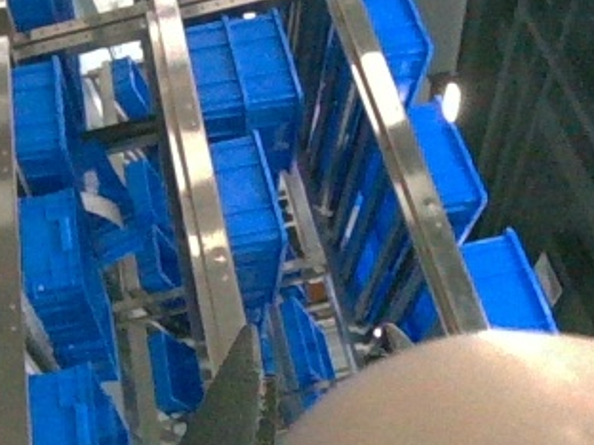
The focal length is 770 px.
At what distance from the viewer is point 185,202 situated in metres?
1.981

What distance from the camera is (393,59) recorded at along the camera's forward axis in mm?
2238

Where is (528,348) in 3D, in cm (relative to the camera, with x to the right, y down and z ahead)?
(2.6, 1.4, 8.9)

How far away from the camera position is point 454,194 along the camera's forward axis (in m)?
2.038

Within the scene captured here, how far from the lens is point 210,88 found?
2.207 m

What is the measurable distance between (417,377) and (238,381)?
0.023 m

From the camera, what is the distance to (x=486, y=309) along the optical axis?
1866mm

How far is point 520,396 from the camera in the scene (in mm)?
83

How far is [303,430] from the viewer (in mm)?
90

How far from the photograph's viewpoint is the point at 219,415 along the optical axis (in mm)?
93

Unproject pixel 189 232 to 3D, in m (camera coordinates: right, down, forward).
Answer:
(-0.276, 0.024, 1.943)

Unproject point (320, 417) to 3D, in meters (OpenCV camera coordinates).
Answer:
(0.003, 0.022, 0.091)

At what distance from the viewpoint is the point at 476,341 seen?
0.304ft
